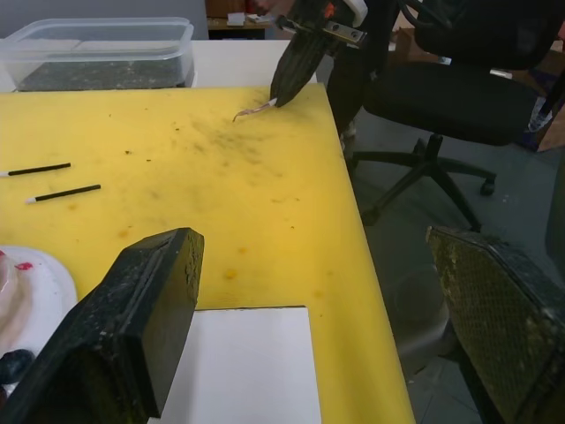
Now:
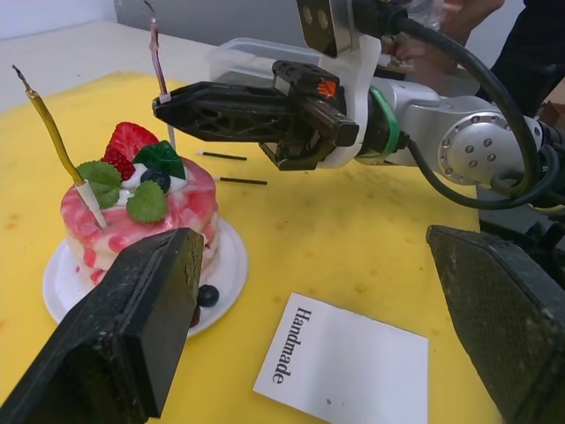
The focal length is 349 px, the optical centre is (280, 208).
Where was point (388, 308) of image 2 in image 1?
[265, 287]
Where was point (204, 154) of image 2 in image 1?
[11, 174]
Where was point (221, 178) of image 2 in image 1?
[36, 199]
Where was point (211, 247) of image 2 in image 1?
[2, 300]
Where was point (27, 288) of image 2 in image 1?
out of view
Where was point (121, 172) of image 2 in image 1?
out of view
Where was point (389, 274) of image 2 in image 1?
[260, 246]
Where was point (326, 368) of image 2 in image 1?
[194, 395]
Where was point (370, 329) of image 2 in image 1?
[242, 322]
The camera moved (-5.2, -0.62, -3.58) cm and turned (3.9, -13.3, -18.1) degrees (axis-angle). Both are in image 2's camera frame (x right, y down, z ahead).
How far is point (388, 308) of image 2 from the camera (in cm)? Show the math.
In image 1: (265, 287)
Lens distortion: small
Without the rotation = (265, 287) rotated by (-3.9, 13.3, 18.1) degrees = (317, 317)
Disparity in x = 317 - 388 = -71 px
Pixels from centre = 317 - 280 = 37 px
Depth = (focal length * move right - pixels from centre * move ahead) / disparity = (349 * (-5.2) - 37 * (-3.58)) / (-71) = (-1814.8 - (-132.46)) / (-71) = -1682.34 / (-71) = 23.7 cm
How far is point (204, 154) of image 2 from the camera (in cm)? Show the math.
In image 1: (11, 174)
Lens distortion: small
Without the rotation = (11, 174) rotated by (-3.9, 13.3, 18.1) degrees = (139, 141)
Disparity in x = 139 - 204 = -65 px
Pixels from centre = 139 - 280 = -141 px
Depth = (focal length * move right - pixels from centre * move ahead) / disparity = (349 * (-5.2) - (-141) * (-3.58)) / (-65) = (-1814.8 - 504.78) / (-65) = -2319.58 / (-65) = 35.7 cm
